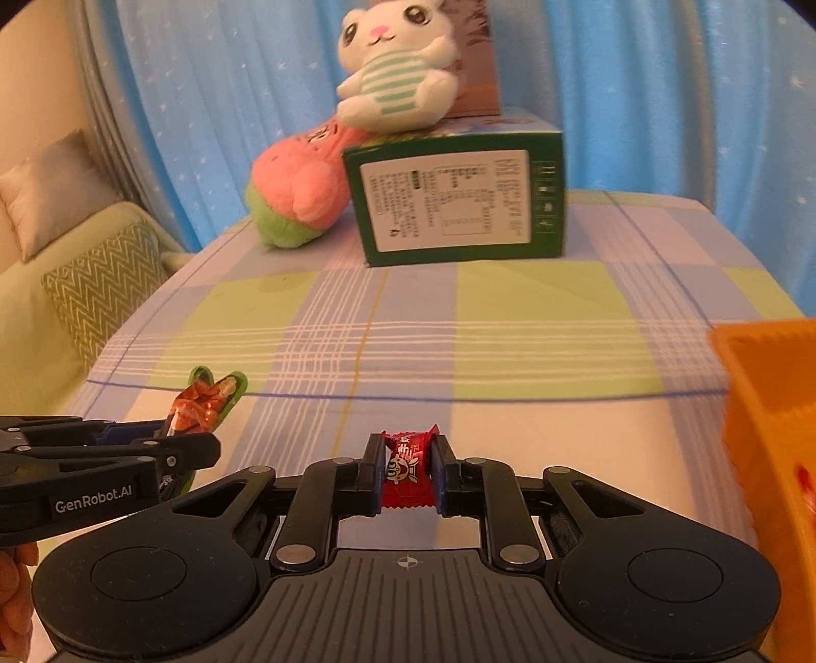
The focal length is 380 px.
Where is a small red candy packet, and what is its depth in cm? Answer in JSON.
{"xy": [409, 486], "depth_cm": 12.3}
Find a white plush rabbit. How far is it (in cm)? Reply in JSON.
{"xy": [395, 49], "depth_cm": 28.1}
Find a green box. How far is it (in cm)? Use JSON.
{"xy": [465, 187], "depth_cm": 32.5}
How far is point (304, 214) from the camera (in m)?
0.387
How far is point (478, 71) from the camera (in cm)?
35.4
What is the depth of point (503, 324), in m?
0.295
